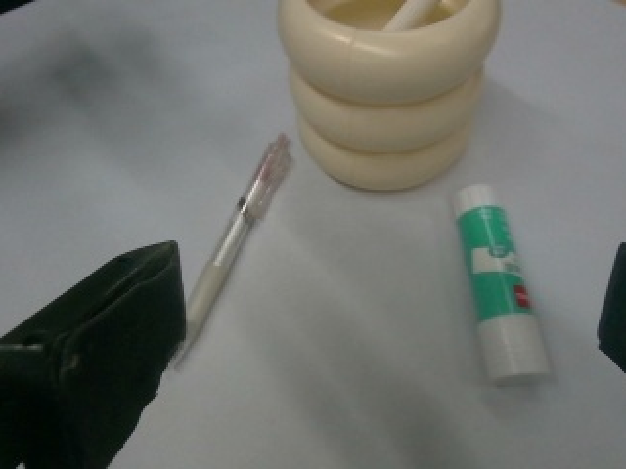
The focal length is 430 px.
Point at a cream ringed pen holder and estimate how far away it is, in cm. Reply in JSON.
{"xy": [386, 86], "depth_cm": 17.6}
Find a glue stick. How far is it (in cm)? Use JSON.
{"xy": [517, 358], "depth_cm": 17.5}
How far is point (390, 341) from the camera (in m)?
0.205
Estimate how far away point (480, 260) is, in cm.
19.9
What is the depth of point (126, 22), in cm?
34.8
